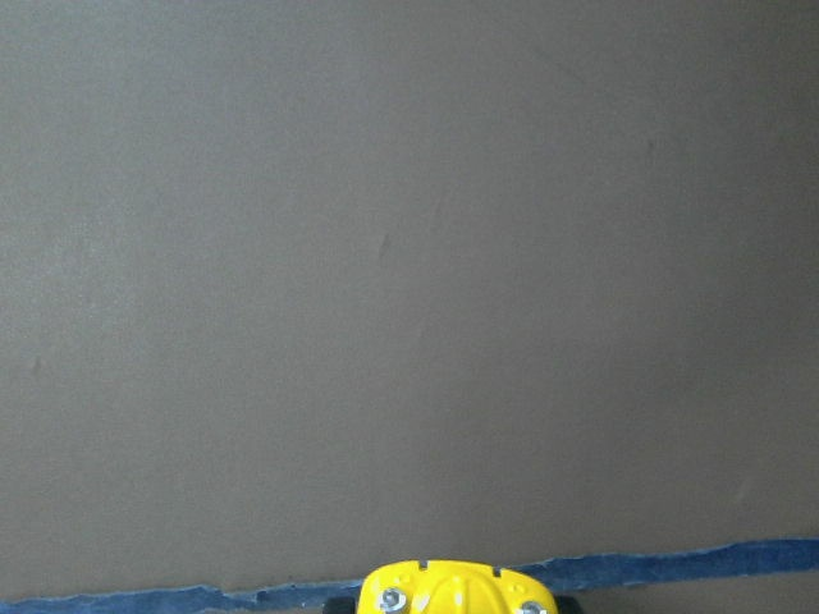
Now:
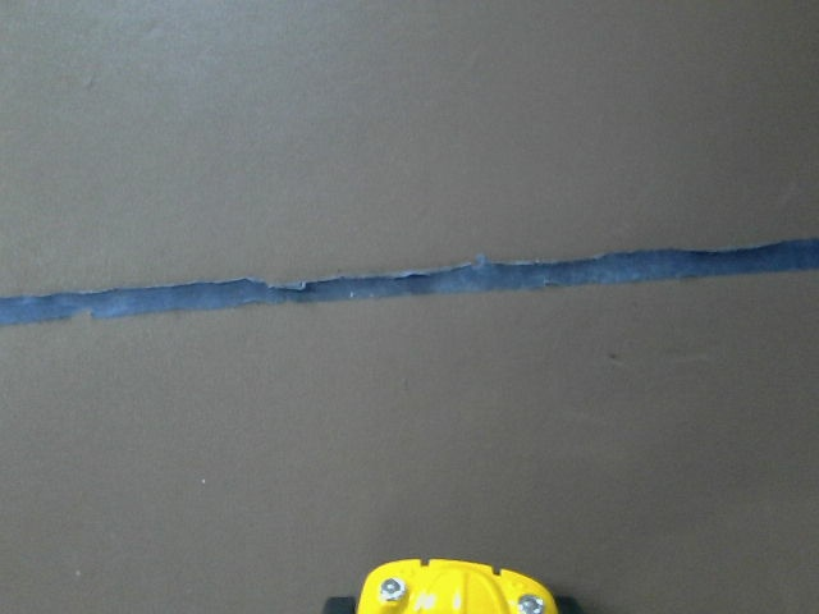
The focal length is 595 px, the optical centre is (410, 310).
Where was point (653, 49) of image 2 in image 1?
[604, 323]
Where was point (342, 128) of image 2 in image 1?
[286, 420]
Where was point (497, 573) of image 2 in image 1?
moved
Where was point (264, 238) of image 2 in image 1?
[216, 543]
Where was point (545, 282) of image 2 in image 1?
hidden
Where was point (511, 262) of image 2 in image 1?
hidden
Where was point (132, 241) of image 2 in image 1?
[90, 545]
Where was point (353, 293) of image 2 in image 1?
[305, 602]
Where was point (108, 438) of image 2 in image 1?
out of view
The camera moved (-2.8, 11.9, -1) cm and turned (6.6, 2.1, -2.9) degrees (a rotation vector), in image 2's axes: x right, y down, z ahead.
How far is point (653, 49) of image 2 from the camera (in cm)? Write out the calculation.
In image 1: (604, 323)
Lens distortion: small
Without the rotation = (604, 323) rotated by (-6.6, -2.1, 2.9) degrees = (579, 401)
Disparity in y = 401 - 49 = 352 px
Pixels from centre = 401 - 310 = 91 px
Depth = (focal length * move down - pixels from centre * move ahead) / disparity = (595 * 11.9 - 91 * (-1)) / 352 = (7080.5 - (-91)) / 352 = 7171.5 / 352 = 20.4 cm
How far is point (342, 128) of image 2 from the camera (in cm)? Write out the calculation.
In image 1: (286, 420)
Lens distortion: small
Without the rotation = (286, 420) rotated by (-6.6, -2.1, 2.9) degrees = (252, 487)
Disparity in y = 487 - 128 = 359 px
Pixels from centre = 487 - 310 = 177 px
Depth = (focal length * move down - pixels from centre * move ahead) / disparity = (595 * 11.9 - 177 * (-1)) / 359 = (7080.5 - (-177)) / 359 = 7257.5 / 359 = 20.2 cm
